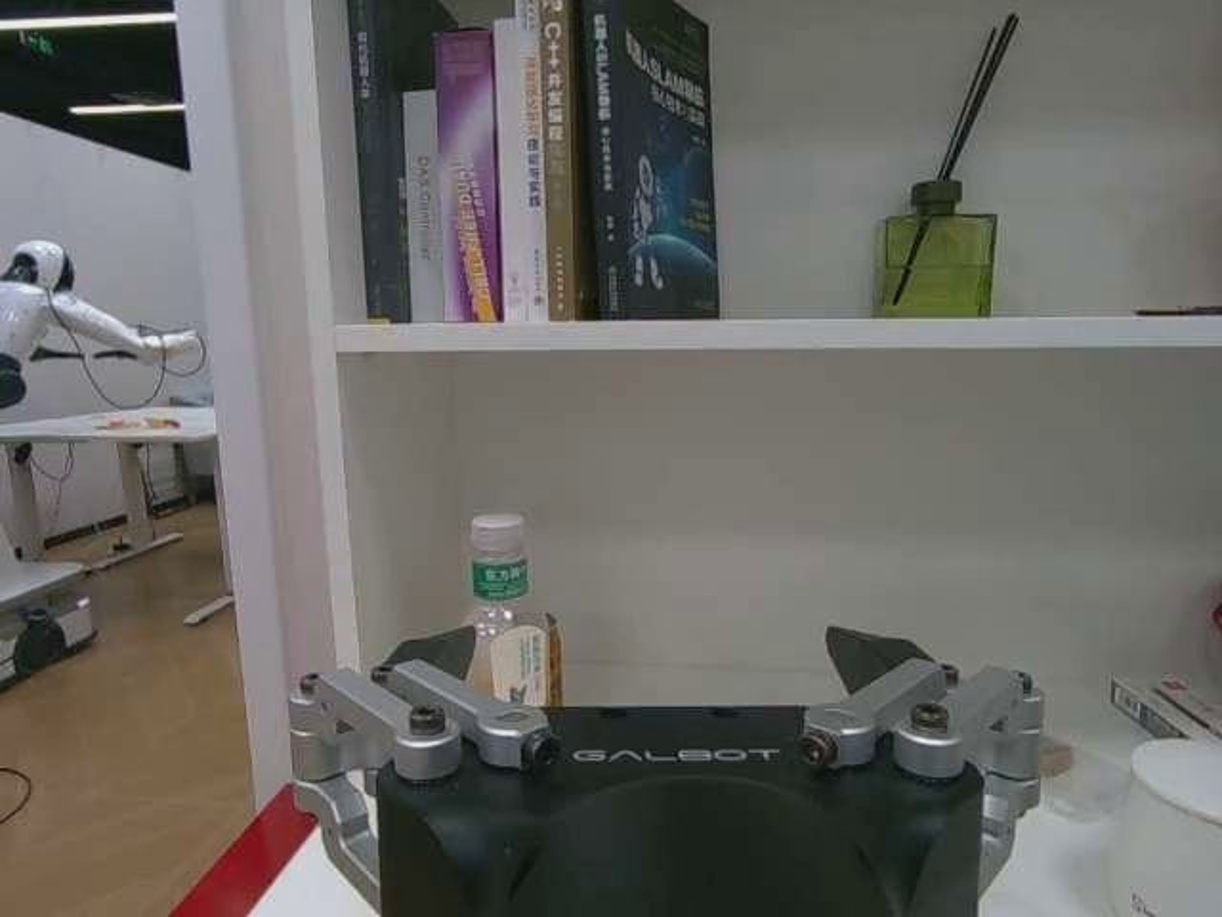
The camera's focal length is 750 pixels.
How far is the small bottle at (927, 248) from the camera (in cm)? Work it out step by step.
Real size ≈ 9.3 cm
Edge pixels: (879, 248), (993, 248)
Size in pixels = 993 − 879 = 114 px
Distance = focal length × real size / size in pixels = 750 × 9.3 / 114 = 61.2 cm
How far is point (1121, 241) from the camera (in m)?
0.655
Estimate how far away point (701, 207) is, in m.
0.647
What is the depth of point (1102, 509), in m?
0.696
